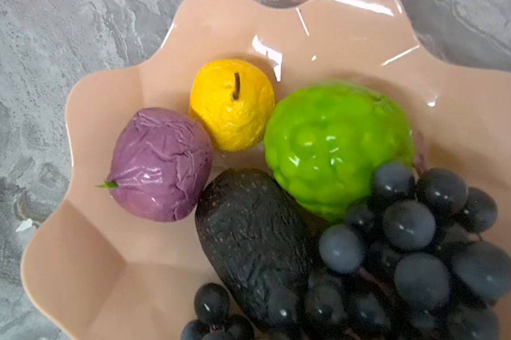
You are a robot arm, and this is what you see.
Prompt: Which way across the photo must the purple ball @ (164, 146) be dragged so that it reaches the dark avocado @ (253, 233)? Answer right or left.
Response: Right.

Prompt: Relative position in the image: is the bumpy green ball @ (339, 129) right or left of the bowl @ (114, 269)?
Response: Right.

Prompt: Would a finger opening of 4 centimeters be wide enough for the bumpy green ball @ (339, 129)? Reply YES or NO.
Response: NO.

Prompt: Is the width of the purple ball @ (164, 146) shorter than 4 centimeters? Reply YES or NO.
Response: NO.

